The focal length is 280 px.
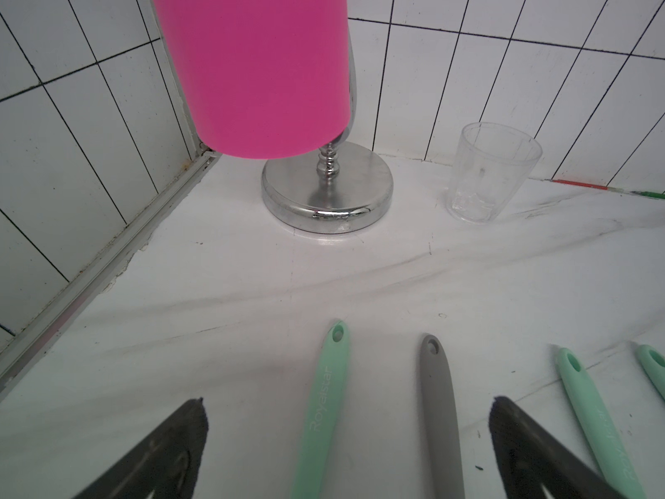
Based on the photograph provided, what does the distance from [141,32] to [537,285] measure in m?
0.48

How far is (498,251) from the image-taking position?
0.864ft

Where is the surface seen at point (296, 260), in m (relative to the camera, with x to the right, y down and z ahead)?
(-0.030, 0.010, 0.244)

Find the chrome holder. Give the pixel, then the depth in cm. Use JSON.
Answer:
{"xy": [328, 194], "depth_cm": 27.8}

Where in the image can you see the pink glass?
[262, 77]

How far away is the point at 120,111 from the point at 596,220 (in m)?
0.54

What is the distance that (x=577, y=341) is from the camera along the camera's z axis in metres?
0.20

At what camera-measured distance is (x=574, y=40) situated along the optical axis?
0.31 meters

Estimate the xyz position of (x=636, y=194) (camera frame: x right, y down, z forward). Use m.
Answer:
(0.407, -0.069, 0.359)

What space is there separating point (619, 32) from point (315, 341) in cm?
44.1

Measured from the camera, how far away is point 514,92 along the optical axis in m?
0.35

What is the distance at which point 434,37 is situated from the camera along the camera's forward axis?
13.17 inches

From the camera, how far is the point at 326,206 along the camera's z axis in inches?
10.63

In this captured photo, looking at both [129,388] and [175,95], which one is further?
[175,95]

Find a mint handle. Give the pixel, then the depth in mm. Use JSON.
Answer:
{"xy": [324, 389], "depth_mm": 171}

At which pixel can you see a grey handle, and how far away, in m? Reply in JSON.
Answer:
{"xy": [440, 397], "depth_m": 0.168}

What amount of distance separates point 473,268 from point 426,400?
0.413ft

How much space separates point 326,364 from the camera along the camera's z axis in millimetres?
180

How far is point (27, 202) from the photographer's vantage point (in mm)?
251

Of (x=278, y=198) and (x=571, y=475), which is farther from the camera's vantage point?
(x=278, y=198)

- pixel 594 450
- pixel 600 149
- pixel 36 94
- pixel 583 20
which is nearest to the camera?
pixel 594 450
